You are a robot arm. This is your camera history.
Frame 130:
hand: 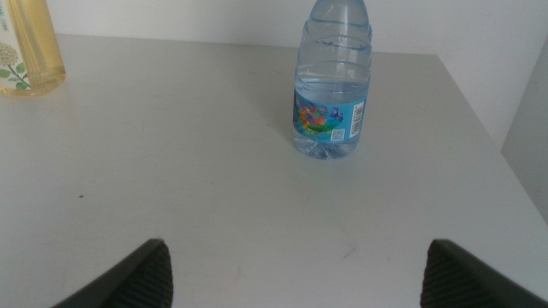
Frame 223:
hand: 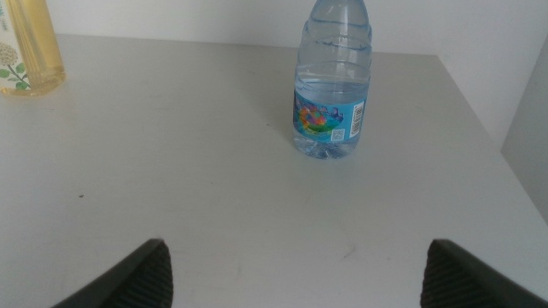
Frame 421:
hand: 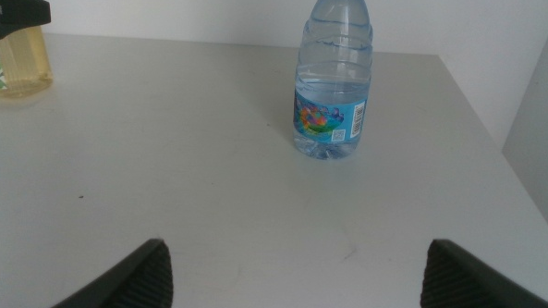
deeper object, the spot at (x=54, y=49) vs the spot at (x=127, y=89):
the spot at (x=54, y=49)
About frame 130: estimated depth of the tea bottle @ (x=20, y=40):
0.430 metres
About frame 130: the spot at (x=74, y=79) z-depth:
0.508 metres
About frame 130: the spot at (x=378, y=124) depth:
0.445 metres
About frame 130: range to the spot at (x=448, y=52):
0.597 metres
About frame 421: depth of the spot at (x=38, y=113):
0.442 metres
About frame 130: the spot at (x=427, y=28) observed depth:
0.580 metres
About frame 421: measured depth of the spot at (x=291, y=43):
0.613 metres
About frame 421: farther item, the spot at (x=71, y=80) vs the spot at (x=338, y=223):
the spot at (x=71, y=80)
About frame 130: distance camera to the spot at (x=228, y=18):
0.598 metres
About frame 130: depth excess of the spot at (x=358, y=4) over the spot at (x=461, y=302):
0.227 metres
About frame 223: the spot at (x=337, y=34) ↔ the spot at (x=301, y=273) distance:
0.182 metres
